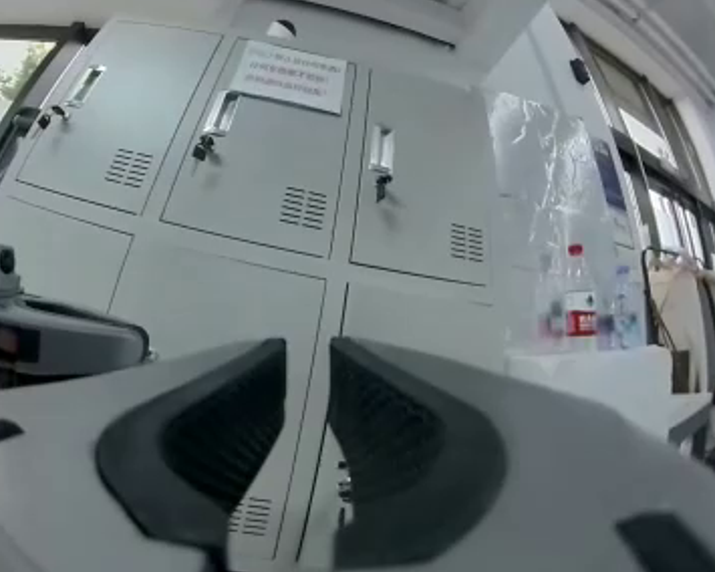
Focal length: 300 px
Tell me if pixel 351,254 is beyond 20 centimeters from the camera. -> Yes.
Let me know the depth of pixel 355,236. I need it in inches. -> 18.5 inches.
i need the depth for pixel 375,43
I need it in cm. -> 114.6 centimeters.
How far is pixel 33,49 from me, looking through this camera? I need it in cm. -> 80.5 centimeters.
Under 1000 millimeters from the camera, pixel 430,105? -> Yes.
